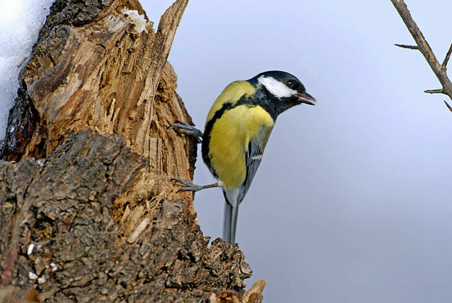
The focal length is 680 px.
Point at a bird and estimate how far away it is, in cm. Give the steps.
Position in the image: (242, 135)
Endpoints: (223, 237), (274, 70)
Apparent size = sqrt((274 - 223)^2 + (237 - 70)^2) = 175 px
Real size ≈ 11.4 cm
Distance from the camera = focal length * real size / apparent size = 680 * 11.4 / 175 = 44.3 cm
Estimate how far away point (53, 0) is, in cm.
39.5
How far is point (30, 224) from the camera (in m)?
0.31
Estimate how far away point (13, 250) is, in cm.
30.1
